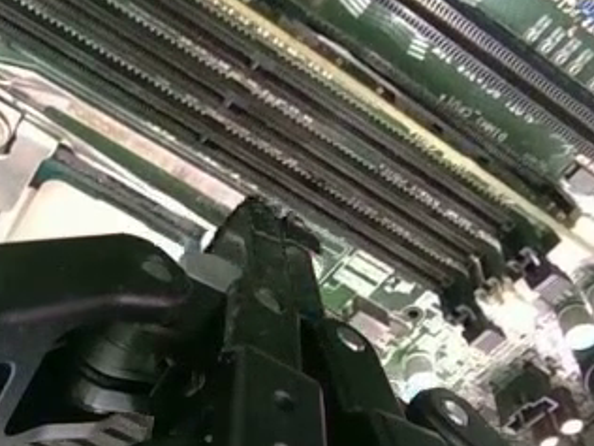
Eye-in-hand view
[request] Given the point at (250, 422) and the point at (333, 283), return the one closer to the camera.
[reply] the point at (250, 422)
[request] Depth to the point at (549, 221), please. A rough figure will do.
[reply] about 0.16 m
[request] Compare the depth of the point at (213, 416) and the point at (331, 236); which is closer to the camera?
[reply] the point at (213, 416)
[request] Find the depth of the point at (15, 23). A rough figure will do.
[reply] about 0.15 m
